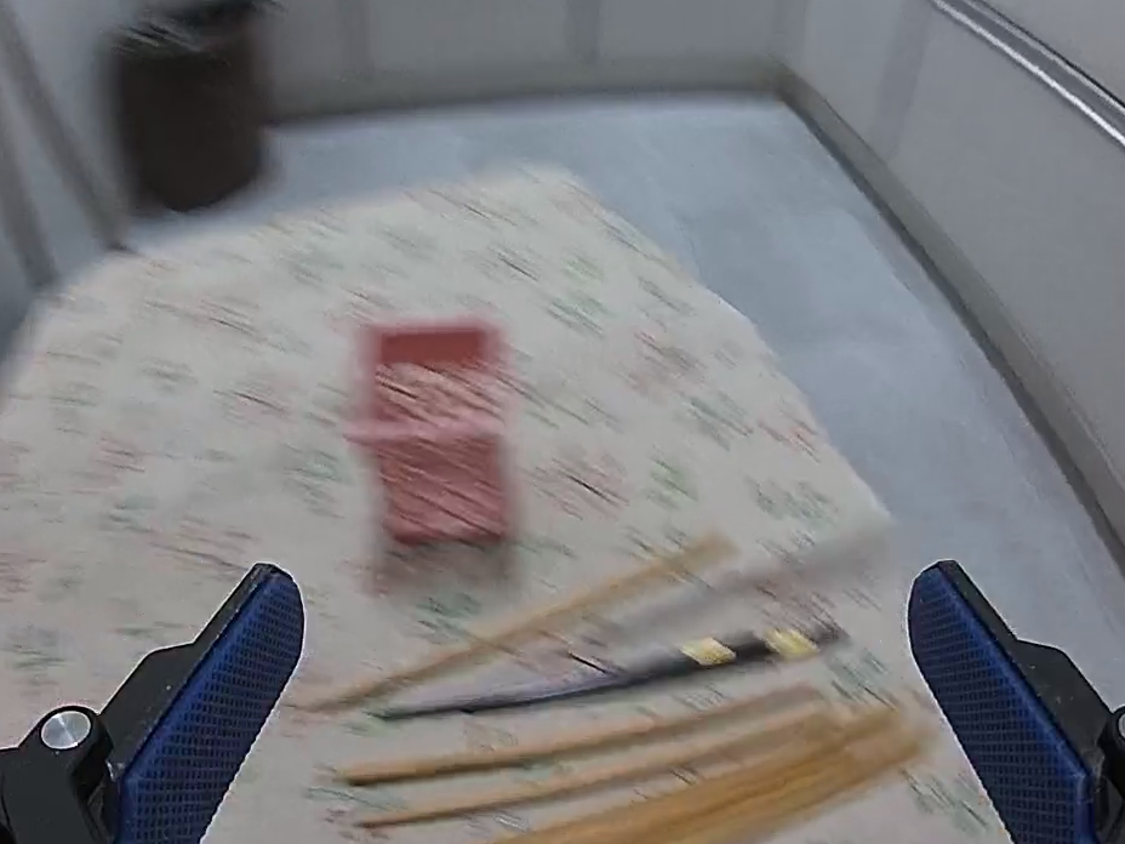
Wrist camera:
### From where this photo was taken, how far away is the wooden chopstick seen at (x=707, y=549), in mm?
410 mm.

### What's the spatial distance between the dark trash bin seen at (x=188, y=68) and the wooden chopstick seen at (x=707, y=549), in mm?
960 mm.

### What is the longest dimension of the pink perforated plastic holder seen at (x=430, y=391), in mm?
118 mm.

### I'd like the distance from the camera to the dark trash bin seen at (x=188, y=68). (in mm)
879 mm.

